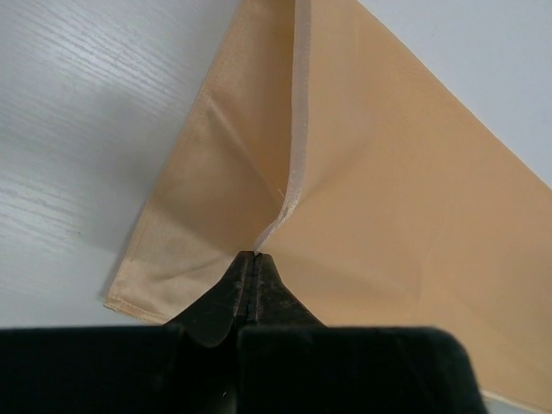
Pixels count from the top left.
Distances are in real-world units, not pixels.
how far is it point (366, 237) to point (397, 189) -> 5 centimeters
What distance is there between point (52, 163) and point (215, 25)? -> 13 centimeters
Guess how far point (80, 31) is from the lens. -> 20 centimeters
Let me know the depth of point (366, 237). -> 30 centimeters
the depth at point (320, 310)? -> 30 centimeters
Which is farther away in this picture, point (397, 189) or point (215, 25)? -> Point (397, 189)
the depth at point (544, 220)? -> 40 centimeters
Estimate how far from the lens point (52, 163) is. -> 21 centimeters
